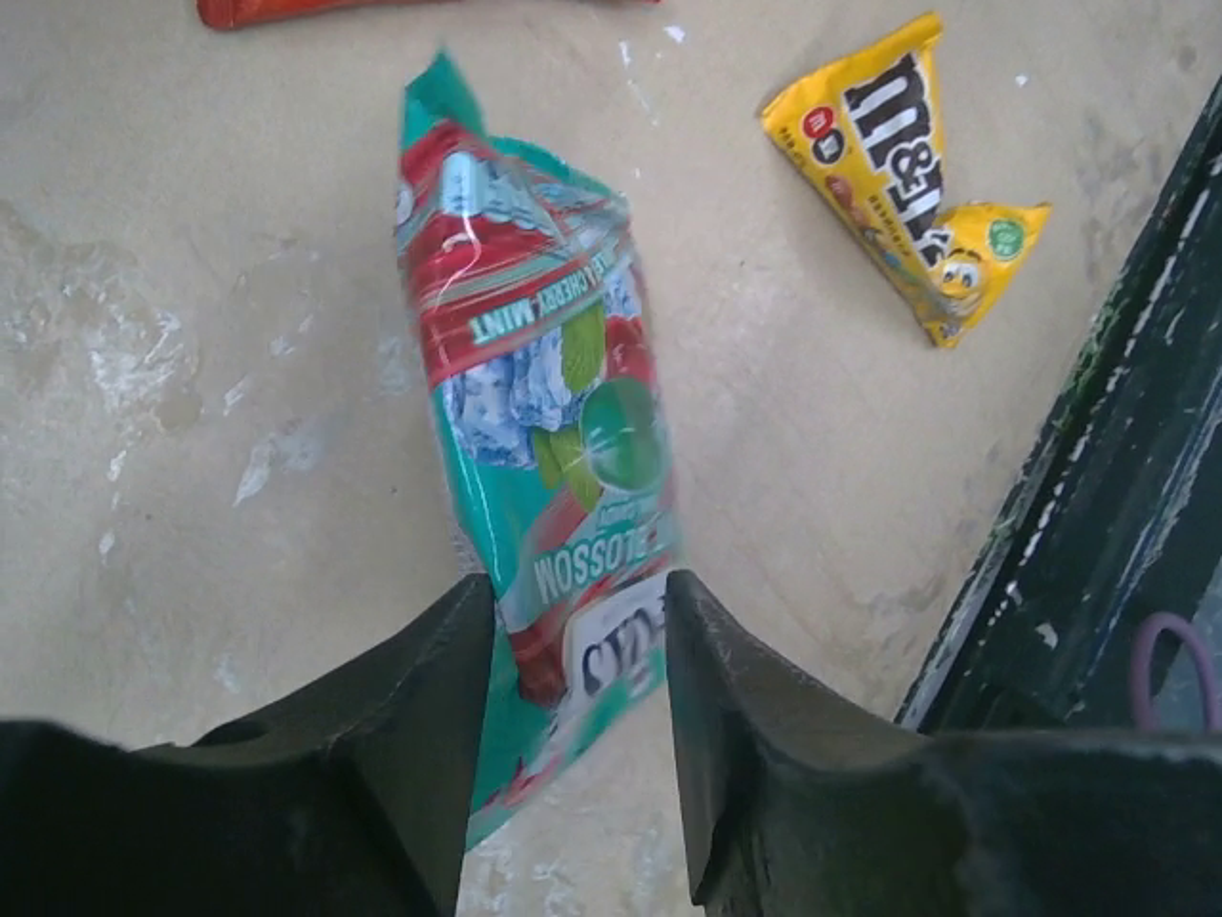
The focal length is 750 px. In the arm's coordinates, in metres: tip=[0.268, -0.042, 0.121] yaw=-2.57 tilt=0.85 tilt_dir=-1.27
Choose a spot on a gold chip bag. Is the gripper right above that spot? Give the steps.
Gold chip bag: at (860, 123)
Where the gripper would land: (565, 579)
Error right in the image ≈ 0.122 m
Error up in the image ≈ 0.144 m
Image right, in the arm's axes = (cos(yaw), sin(yaw)) = (cos(-2.57), sin(-2.57)) = (-0.841, -0.541)
Image up, in the arm's axes = (-sin(yaw), cos(yaw)) = (0.541, -0.841)
Move = error right × image right + error up × image up = 0.122 × (-0.841, -0.541) + 0.144 × (0.541, -0.841) = (-0.025, -0.187) m
New position = tip + move = (0.268, -0.042) + (-0.025, -0.187) = (0.243, -0.229) m
Length of the move = √((-0.025)² + (-0.187)²) = 0.189 m
Lined up (within 0.02 m)? 0.189 ≥ 0.02, so no
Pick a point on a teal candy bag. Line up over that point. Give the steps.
Teal candy bag: at (520, 266)
Where the gripper would land: (565, 579)
Error right in the image ≈ -0.010 m
Error up in the image ≈ 0.066 m
Image right, in the arm's axes = (cos(yaw), sin(yaw)) = (cos(-2.57), sin(-2.57)) = (-0.841, -0.541)
Image up, in the arm's axes = (-sin(yaw), cos(yaw)) = (0.541, -0.841)
Move = error right × image right + error up × image up = -0.010 × (-0.841, -0.541) + 0.066 × (0.541, -0.841) = (0.044, -0.050) m
New position = tip + move = (0.268, -0.042) + (0.044, -0.050) = (0.312, -0.092) m
Length of the move = √(0.044² + (-0.050)²) = 0.067 m
Lined up to begin with (within 0.02 m)? 0.067 ≥ 0.02, so no
